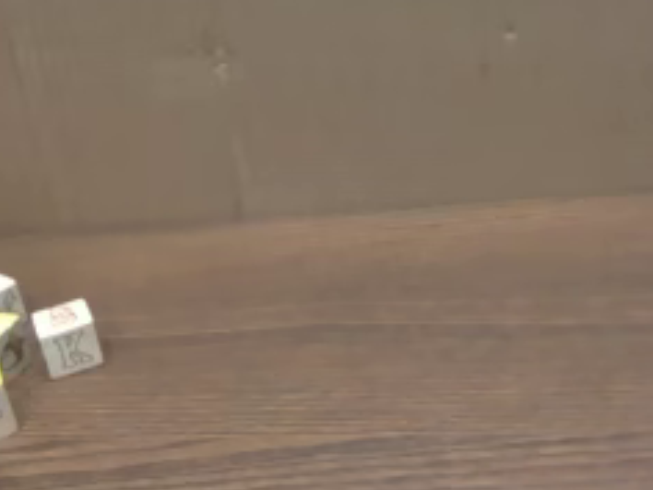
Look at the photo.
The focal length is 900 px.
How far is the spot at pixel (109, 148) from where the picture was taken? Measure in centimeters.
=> 65.1 centimeters
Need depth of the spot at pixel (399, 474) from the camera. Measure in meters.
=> 0.386 meters
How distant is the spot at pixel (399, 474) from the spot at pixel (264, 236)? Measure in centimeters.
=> 27.3 centimeters
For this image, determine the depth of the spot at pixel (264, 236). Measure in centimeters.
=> 62.8 centimeters
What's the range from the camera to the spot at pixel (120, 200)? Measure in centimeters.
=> 67.0 centimeters
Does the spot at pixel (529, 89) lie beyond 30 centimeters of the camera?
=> yes
